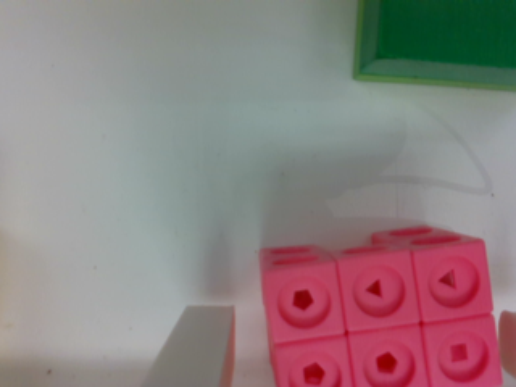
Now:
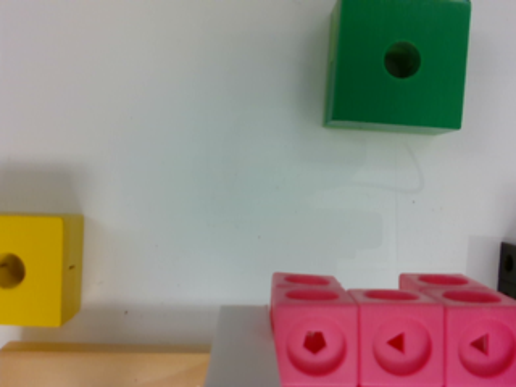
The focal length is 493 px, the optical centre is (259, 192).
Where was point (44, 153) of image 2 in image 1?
out of view
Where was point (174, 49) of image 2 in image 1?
out of view
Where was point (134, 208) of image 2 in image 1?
[35, 221]
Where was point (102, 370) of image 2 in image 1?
out of view
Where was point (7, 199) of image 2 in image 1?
out of view
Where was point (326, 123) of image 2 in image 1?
[361, 70]
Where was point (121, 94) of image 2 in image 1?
[12, 28]
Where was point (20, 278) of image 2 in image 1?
out of view
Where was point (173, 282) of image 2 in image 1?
[103, 346]
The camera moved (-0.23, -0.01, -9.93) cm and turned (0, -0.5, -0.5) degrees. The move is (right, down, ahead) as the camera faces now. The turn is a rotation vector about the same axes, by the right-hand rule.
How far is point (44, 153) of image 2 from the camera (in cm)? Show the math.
In image 1: out of view, so can't triangulate
Depth ≈ 24.4 cm
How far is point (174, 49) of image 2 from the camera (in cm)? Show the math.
In image 1: out of view, so can't triangulate
Depth ≈ 24.5 cm
